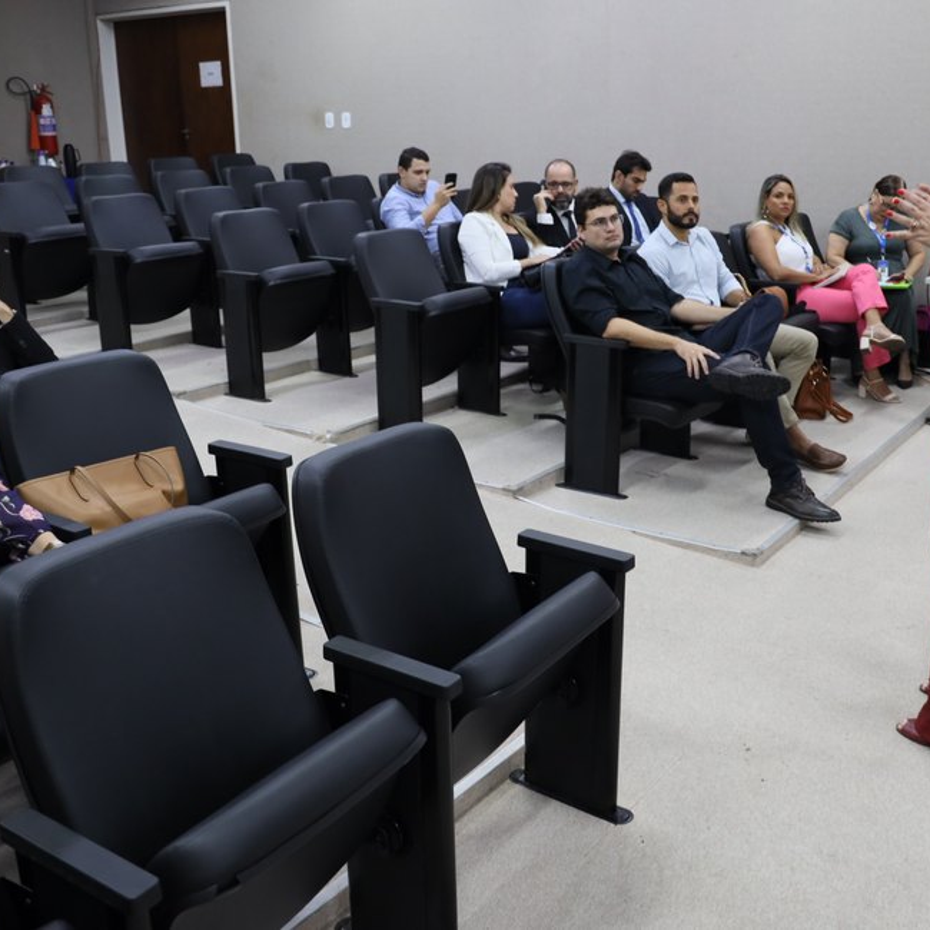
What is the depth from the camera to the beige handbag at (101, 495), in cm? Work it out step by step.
Opposite edges: (24, 499), (179, 458)
Physical size across the view ≈ 34.0 cm
Size in pixels = √((179 − 24)² + (499 − 458)²) = 160 px
Focal length ≈ 1070 px
Distance = focal length × physical size / size in pixels = 1070 × 34.0 / 160 = 227.4 cm
